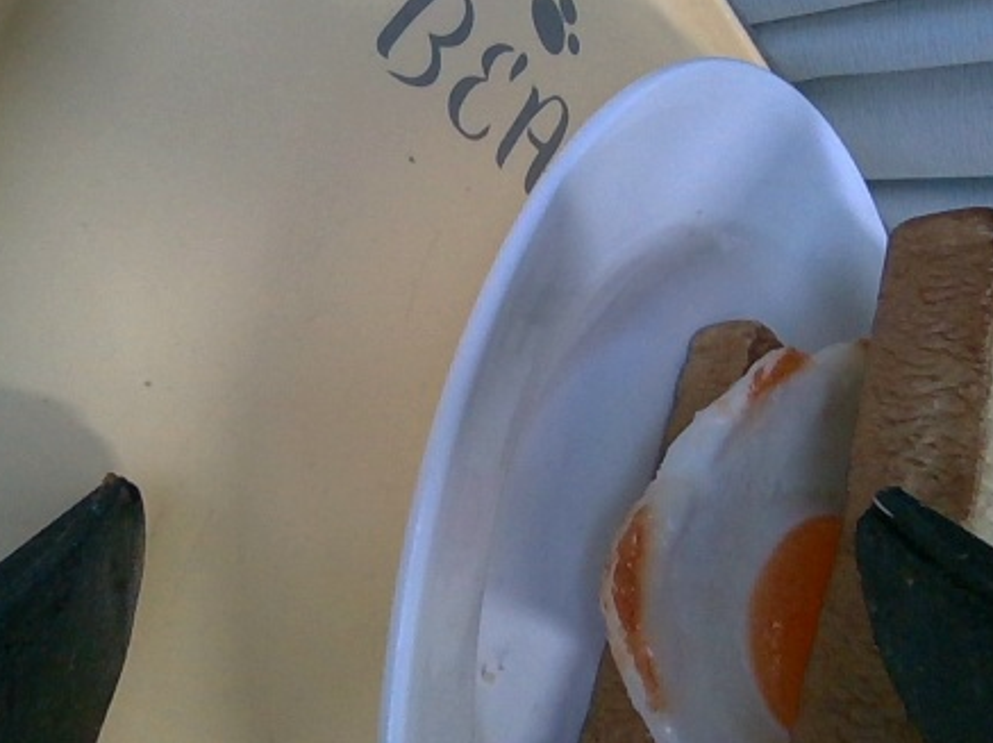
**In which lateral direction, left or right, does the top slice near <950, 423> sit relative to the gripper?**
right

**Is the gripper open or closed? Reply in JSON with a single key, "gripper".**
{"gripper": "open"}

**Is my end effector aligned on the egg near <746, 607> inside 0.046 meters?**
no

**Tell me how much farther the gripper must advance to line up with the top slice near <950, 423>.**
about 0.039 meters

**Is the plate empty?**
No, there's food on it.

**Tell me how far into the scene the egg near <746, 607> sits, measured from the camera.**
about 0.146 meters

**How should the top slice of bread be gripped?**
Gently, so it doesn't get squashed.

